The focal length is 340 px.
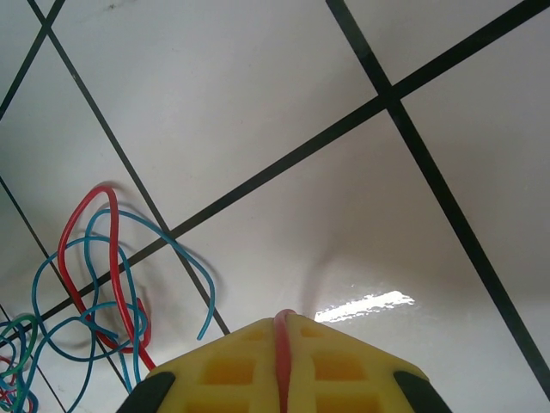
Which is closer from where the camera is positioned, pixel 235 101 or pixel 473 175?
pixel 473 175

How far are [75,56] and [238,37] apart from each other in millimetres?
78

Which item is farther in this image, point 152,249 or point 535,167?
point 152,249

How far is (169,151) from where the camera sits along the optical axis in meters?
0.128

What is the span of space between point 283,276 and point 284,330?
1.59 inches

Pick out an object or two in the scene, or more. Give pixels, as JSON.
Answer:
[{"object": "green cable", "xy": [34, 327]}]

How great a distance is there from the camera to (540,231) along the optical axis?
3.19 inches

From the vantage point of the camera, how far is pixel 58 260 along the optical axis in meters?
0.182

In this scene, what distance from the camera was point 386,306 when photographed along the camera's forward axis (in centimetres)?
10.5

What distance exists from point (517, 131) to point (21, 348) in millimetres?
315

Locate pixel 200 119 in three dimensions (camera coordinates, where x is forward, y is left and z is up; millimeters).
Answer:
(117, 26, 31)

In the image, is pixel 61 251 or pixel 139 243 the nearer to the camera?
pixel 139 243

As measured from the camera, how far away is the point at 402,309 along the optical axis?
4.06 inches

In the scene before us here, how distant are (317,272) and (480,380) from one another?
0.056m

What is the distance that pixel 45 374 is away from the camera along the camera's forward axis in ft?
0.811

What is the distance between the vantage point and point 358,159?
0.096 meters

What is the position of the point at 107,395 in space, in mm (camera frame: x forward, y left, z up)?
(211, 105, -116)

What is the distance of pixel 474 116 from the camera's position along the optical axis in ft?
0.263
